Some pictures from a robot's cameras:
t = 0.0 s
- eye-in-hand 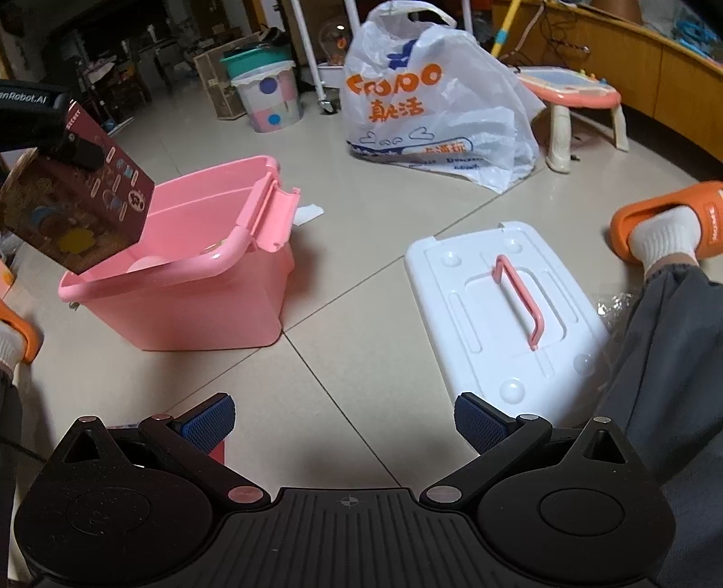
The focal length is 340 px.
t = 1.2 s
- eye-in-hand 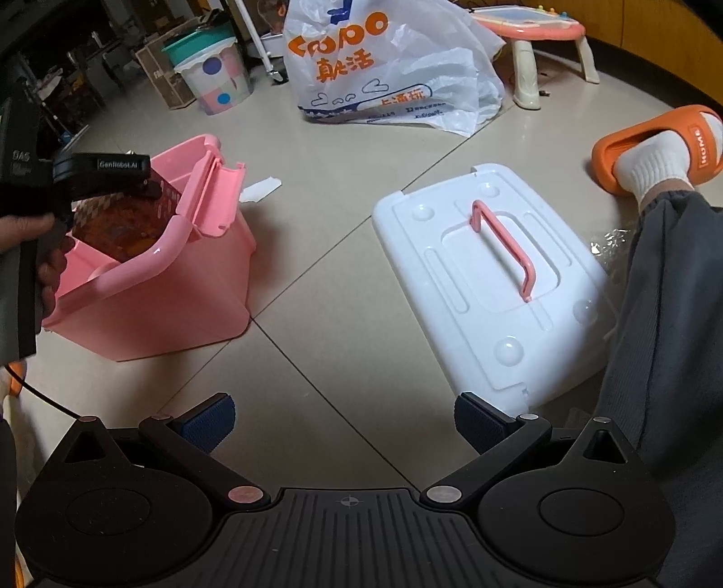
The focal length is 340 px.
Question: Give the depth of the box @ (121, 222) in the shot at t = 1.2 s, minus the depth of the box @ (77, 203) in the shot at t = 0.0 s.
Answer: 10.1 centimetres

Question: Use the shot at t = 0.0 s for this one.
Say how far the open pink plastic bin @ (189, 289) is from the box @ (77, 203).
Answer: 14.4 centimetres

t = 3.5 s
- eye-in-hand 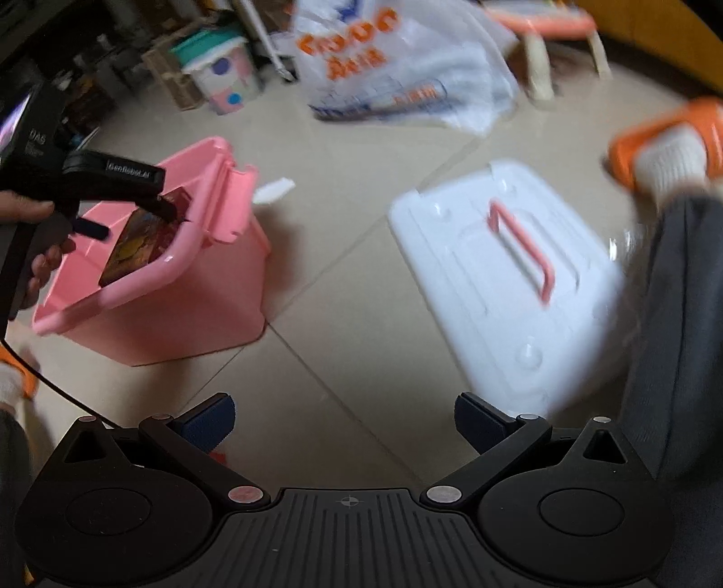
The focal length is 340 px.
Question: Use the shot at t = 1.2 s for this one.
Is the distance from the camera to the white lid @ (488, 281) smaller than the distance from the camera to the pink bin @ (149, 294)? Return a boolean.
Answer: false

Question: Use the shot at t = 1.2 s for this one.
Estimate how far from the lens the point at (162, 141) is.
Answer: 79.6 centimetres

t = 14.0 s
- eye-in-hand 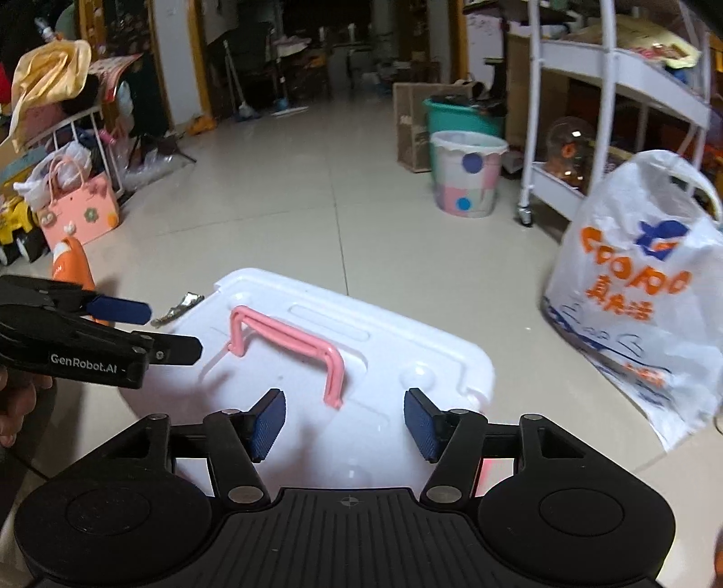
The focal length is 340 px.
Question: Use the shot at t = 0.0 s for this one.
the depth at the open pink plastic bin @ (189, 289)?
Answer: 29.3 centimetres

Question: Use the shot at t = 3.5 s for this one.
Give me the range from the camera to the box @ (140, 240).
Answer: 27.5 centimetres

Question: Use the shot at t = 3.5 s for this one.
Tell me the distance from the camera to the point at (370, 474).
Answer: 25.7 centimetres

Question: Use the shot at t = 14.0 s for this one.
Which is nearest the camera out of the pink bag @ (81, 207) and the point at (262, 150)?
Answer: the pink bag @ (81, 207)

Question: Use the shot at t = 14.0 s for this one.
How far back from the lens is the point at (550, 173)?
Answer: 59.7 centimetres

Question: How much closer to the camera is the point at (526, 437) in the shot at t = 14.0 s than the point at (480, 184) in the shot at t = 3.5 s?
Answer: 27.9 centimetres

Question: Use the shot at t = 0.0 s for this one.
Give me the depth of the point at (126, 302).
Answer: 31.3 centimetres

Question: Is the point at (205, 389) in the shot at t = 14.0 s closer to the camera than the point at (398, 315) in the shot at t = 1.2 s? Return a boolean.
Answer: true

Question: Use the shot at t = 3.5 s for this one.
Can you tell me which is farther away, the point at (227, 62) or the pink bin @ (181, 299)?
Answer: the point at (227, 62)

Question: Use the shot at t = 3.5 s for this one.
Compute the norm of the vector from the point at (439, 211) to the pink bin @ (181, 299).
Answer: 27.6 centimetres

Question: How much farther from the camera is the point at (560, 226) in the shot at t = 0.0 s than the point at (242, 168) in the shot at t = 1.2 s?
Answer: 12.5 centimetres

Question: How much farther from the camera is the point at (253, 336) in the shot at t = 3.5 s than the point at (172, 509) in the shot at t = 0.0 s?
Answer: 30.1 centimetres

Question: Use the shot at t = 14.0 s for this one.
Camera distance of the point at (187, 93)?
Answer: 229.2 centimetres

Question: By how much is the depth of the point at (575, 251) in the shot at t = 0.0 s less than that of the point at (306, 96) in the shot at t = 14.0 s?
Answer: 285.8 centimetres

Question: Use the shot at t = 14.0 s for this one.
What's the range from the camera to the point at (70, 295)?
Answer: 18.3 centimetres

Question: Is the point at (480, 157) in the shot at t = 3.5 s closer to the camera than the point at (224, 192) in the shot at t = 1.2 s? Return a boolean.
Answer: false

